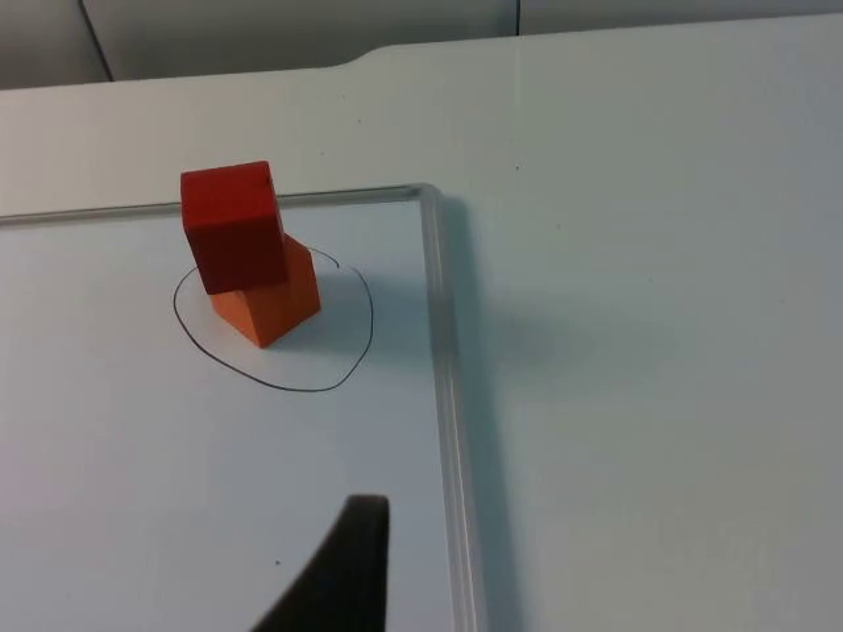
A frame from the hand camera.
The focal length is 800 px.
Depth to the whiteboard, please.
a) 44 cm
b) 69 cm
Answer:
a
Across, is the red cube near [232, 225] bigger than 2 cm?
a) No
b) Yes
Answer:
b
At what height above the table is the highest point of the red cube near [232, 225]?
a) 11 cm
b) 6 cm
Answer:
a
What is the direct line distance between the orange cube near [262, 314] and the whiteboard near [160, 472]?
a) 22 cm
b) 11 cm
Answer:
b
